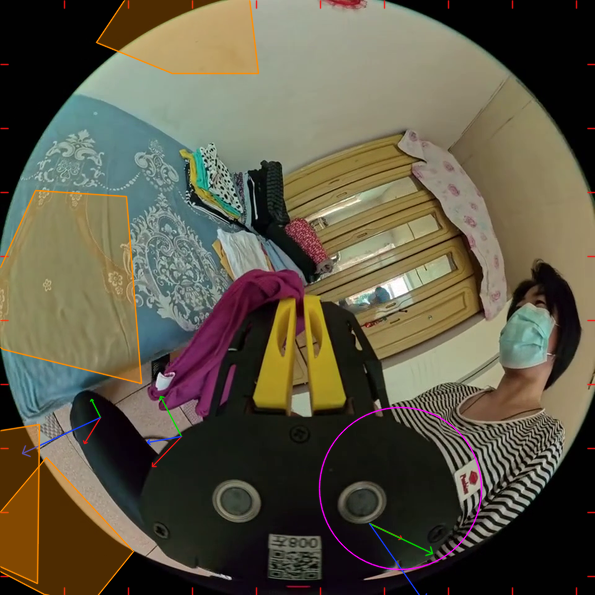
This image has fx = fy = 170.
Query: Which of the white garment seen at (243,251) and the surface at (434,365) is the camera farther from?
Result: The surface at (434,365)
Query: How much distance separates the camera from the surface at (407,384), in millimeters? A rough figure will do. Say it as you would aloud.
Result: One thousand three hundred thirty-two millimetres
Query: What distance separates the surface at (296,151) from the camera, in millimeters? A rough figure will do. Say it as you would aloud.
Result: One thousand fifty-nine millimetres
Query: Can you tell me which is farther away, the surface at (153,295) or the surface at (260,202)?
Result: The surface at (260,202)
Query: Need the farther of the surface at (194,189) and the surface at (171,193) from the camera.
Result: The surface at (194,189)
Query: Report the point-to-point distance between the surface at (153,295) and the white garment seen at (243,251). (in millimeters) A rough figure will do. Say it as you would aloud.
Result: Five hundred seven millimetres
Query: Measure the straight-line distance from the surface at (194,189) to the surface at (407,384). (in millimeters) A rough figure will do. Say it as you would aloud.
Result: Two thousand seventy-one millimetres
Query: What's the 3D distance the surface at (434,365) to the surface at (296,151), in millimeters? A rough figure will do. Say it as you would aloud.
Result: Two thousand one hundred sixty-seven millimetres
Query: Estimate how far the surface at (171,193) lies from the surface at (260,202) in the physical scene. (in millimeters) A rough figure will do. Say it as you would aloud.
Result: Five hundred forty-eight millimetres
